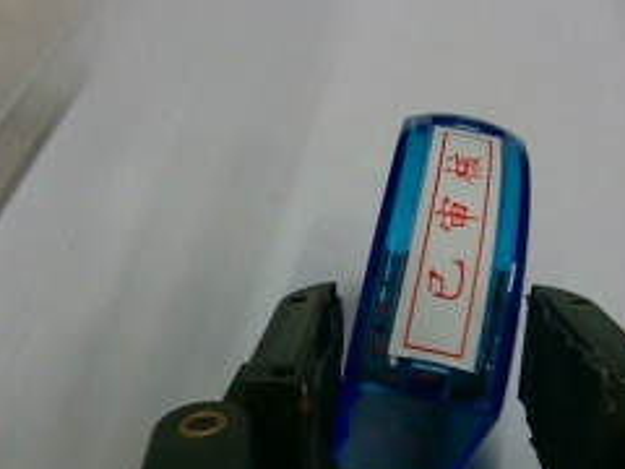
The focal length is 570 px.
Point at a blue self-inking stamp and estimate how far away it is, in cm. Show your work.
Position in the image: (430, 345)
Opposite edges: (362, 296), (515, 327)
Size in the image = √((515 − 362)² + (327 − 296)²) = 156 px
Actual size ≈ 1.8 cm
Distance from the camera = focal length × actual size / size in the image = 570 × 1.8 / 156 = 6.6 cm
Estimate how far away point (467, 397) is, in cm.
6.6
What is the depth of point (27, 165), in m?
0.14
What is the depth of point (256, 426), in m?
0.07
